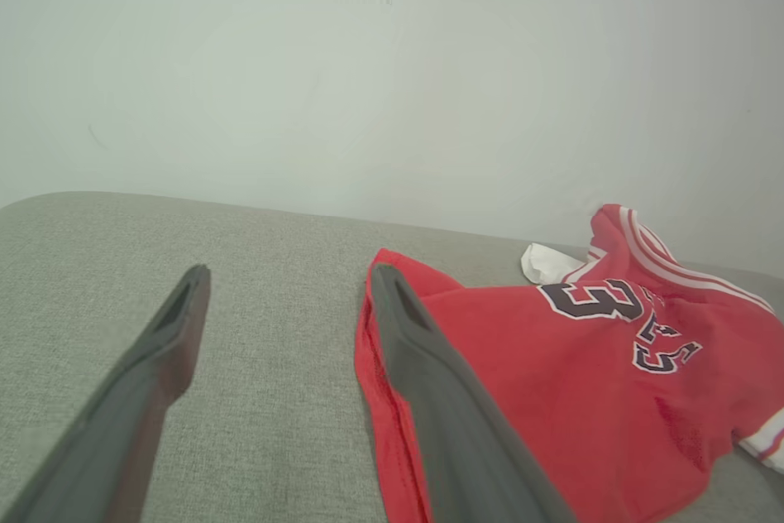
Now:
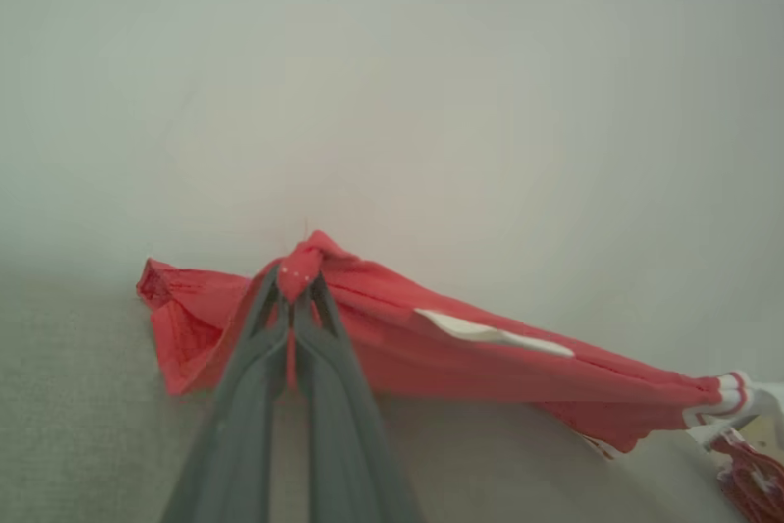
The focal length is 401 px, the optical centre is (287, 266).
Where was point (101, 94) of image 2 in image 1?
[259, 84]
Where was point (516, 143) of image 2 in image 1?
[559, 36]
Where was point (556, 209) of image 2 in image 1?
[619, 82]
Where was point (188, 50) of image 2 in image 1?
[304, 42]
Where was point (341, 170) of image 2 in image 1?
[419, 94]
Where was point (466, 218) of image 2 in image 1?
[533, 108]
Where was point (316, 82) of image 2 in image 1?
[388, 37]
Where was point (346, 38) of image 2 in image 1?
[402, 2]
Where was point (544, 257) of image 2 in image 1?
[623, 127]
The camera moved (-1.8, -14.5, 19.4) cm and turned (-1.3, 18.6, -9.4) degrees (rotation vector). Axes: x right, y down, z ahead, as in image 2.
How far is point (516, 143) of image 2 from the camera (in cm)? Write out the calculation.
In image 1: (559, 36)
Lens distortion: too large to triangulate
Estimated depth ≈ 43.2 cm
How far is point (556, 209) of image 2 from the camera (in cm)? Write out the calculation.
In image 1: (619, 82)
Lens distortion: too large to triangulate
Estimated depth ≈ 48.8 cm
